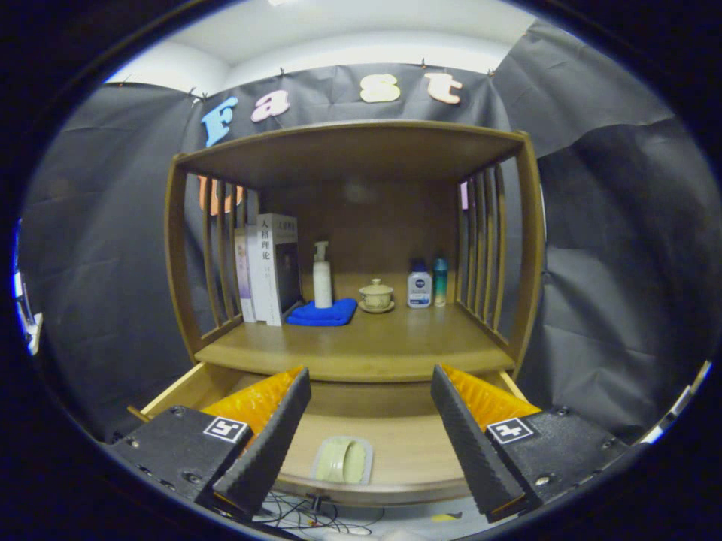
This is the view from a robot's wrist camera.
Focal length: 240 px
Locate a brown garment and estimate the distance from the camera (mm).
I can't answer that: there isn't a brown garment in the photo.
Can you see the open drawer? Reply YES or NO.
YES
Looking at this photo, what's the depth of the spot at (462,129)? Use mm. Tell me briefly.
Along the camera's viewing axis, the spot at (462,129) is 242 mm out.
